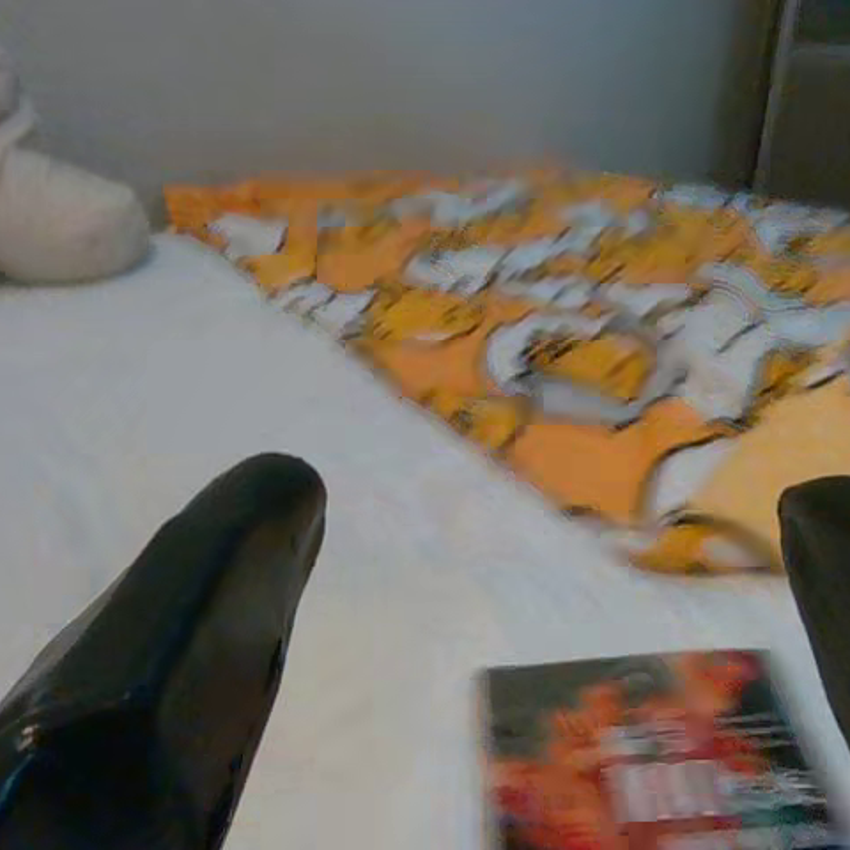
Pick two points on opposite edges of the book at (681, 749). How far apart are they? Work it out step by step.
Real size ≈ 13.6 cm
Endpoints: (484, 749), (801, 749)
Apparent size = 801 - 484 = 317 px
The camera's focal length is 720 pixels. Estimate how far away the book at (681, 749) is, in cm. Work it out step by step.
Distance from the camera = focal length · real size / apparent size = 720 · 13.6 / 317 = 30.9 cm
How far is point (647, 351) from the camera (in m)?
0.628
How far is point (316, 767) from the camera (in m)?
0.307
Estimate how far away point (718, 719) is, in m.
0.316
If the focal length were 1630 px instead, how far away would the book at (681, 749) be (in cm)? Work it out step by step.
Distance from the camera = focal length · real size / apparent size = 1630 · 13.6 / 317 = 69.9 cm
